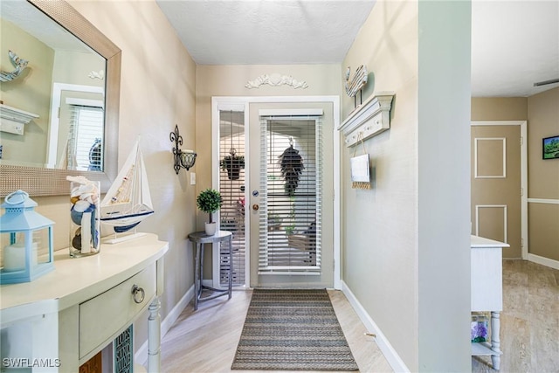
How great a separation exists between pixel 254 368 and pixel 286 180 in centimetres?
174

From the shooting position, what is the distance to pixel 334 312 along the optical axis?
227 cm

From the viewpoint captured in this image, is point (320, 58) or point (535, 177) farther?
point (535, 177)

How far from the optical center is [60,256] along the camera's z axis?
906 mm

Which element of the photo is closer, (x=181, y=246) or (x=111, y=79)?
(x=111, y=79)

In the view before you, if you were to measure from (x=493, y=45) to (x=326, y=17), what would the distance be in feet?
5.95

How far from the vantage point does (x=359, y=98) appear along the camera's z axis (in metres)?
2.19

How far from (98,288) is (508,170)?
5.31 meters

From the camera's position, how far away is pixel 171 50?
2121 mm

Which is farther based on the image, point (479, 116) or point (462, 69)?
point (479, 116)

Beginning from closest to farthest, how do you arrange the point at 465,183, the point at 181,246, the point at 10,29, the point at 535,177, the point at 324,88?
the point at 10,29, the point at 465,183, the point at 181,246, the point at 324,88, the point at 535,177

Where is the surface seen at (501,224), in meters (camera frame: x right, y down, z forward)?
(3.58, 0.62, 3.94)

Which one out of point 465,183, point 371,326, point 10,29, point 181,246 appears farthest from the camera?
point 181,246

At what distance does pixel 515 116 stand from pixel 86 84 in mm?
5487

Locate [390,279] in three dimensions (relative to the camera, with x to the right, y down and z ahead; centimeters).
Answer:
(72, 60, 159)

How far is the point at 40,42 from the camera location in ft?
2.96

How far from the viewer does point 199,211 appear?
108 inches

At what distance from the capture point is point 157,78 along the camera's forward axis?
1868mm

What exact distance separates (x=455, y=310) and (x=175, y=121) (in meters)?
2.41

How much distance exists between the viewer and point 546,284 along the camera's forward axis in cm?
297

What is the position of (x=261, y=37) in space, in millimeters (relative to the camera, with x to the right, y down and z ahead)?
(-166, -1385, 2270)

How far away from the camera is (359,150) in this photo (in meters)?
2.22

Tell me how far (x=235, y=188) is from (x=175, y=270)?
1104 millimetres
